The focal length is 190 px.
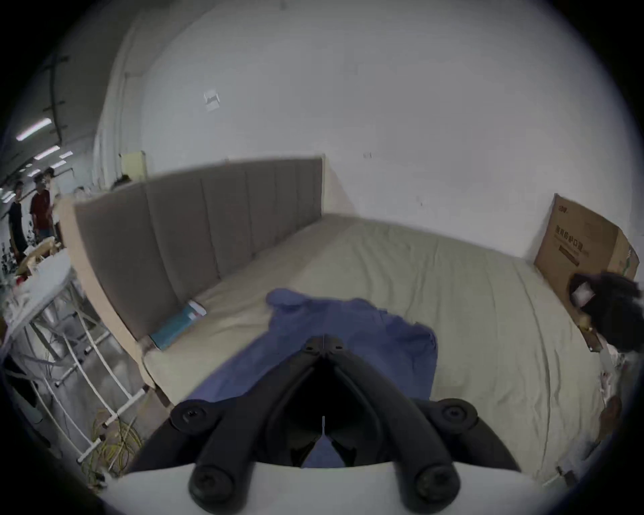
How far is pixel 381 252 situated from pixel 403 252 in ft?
0.331

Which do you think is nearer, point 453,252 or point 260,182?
point 260,182

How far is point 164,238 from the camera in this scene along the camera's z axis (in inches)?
13.41

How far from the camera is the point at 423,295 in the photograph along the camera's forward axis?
1.641 ft

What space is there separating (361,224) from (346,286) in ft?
1.836

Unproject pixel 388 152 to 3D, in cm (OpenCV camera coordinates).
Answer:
(36.2, -58.3, 90.7)

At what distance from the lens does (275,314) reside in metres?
0.419

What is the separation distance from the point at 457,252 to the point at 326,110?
1.054m

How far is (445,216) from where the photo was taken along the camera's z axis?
0.931m

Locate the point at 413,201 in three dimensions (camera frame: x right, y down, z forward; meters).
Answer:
(0.515, -0.324, 0.977)

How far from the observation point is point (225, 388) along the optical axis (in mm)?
248

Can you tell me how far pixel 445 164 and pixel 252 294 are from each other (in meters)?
1.087

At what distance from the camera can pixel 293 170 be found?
0.773 meters

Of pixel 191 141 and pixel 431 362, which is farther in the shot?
pixel 191 141

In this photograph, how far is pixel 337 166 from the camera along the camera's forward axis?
106.0cm

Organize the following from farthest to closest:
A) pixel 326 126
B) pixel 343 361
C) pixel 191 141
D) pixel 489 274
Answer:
pixel 191 141 > pixel 326 126 > pixel 489 274 > pixel 343 361

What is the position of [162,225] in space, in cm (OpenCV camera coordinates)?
(-35.9, -7.5, 32.8)

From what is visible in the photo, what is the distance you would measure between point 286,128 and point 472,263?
1310mm

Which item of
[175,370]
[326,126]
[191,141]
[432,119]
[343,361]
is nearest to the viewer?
[343,361]

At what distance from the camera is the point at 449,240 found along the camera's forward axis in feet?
2.884

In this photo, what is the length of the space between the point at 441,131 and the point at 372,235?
700mm

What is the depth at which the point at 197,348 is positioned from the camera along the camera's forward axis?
322 millimetres

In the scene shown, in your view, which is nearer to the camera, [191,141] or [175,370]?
[175,370]
